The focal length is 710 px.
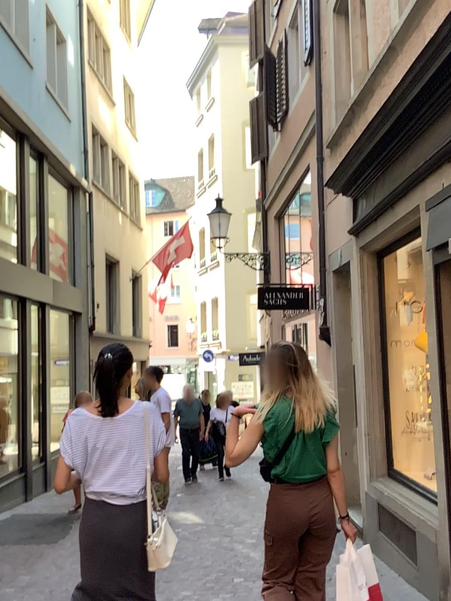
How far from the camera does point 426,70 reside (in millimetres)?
3868

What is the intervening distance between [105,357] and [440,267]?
7.77ft

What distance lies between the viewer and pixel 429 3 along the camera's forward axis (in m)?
3.98

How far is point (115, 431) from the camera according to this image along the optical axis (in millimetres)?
3093

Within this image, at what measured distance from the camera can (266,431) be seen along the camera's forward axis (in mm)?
3274

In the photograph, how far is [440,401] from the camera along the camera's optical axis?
4432mm

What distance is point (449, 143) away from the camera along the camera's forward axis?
3.87 m

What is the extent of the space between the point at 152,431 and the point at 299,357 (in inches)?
29.3

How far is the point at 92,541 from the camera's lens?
3.09m

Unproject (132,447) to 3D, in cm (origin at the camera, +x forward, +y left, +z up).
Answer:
(311, 41, -64)

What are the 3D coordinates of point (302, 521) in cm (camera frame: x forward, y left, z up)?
(328, -36, -103)

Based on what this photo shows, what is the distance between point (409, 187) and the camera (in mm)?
4832

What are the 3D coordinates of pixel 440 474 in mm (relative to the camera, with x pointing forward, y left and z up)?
(4436, -1355, -1102)

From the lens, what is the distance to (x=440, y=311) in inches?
176
